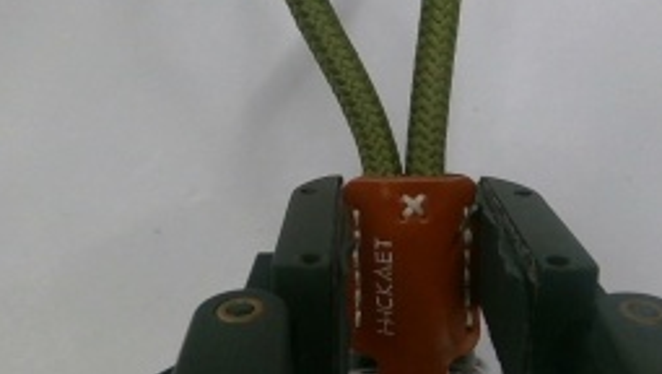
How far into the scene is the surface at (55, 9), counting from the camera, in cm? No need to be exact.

15 cm

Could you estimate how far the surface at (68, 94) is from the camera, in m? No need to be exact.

0.15 m

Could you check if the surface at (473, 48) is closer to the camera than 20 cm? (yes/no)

Yes

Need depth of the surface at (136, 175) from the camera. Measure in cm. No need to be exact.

14 cm

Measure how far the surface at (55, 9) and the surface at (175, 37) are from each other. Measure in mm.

29 mm

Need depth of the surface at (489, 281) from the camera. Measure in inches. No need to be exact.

4 in

